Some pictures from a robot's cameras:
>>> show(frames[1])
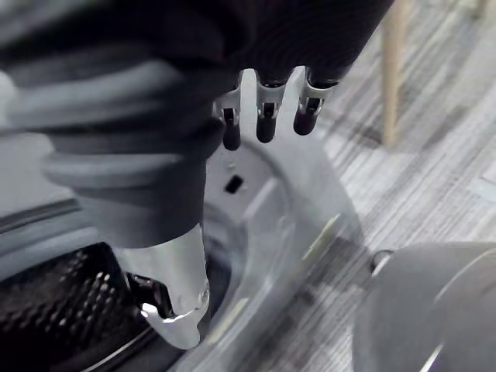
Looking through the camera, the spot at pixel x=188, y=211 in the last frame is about 2.8 inches away.
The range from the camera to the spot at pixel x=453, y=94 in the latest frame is 20.7 inches.
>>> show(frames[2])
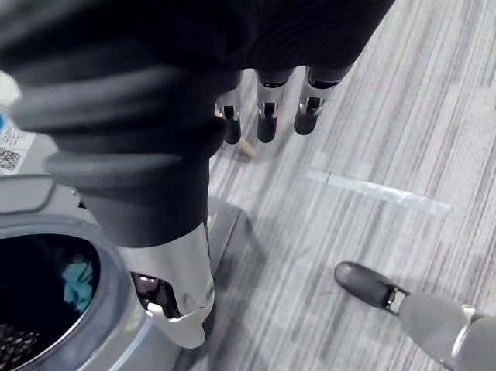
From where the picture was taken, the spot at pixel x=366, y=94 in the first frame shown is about 24.7 inches away.
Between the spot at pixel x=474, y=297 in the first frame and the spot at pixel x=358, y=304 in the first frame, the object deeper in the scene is the spot at pixel x=358, y=304 in the first frame.
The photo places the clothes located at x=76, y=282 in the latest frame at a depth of 19.7 inches.
